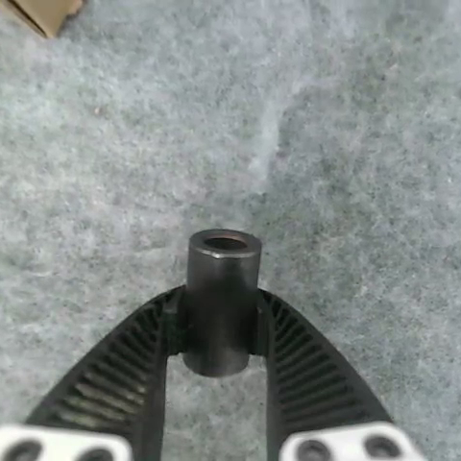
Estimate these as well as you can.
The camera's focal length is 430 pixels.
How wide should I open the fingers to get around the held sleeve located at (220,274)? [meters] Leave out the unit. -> 0.02
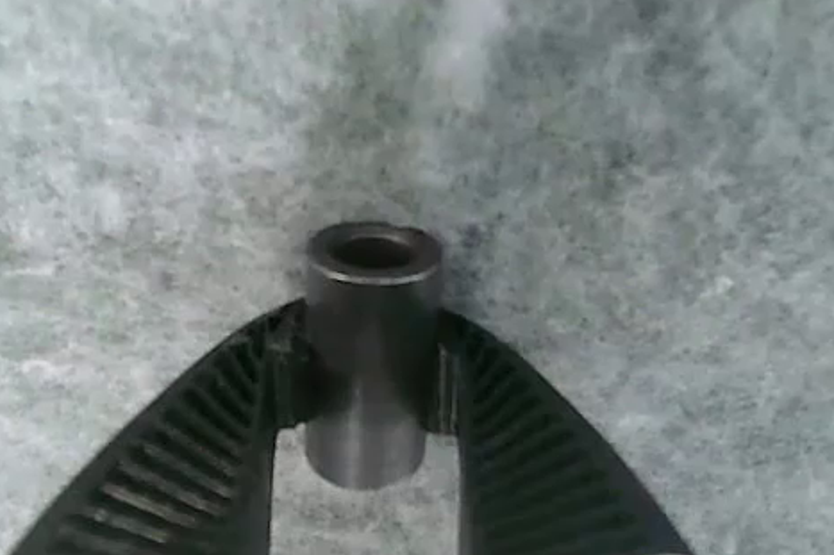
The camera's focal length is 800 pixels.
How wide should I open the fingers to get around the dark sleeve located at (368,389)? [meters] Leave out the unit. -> 0.02
